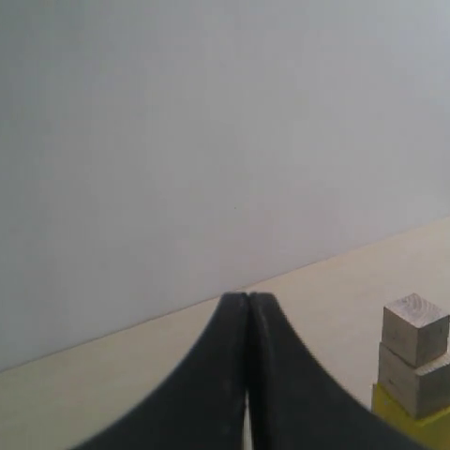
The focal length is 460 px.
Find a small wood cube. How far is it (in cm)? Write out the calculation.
Location: (414, 323)
Edges: (384, 307), (445, 351)
Apparent span = √((445 - 384)² + (351 - 307)²) = 75 px
Actual span ≈ 6.2 cm
Depth = focal length · actual span / apparent span = 460 · 6.2 / 75 = 38.0 cm
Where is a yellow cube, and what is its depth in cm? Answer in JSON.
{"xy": [442, 430], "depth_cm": 41.0}
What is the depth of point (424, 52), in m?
0.912
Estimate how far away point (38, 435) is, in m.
0.580
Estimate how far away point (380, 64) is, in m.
0.866
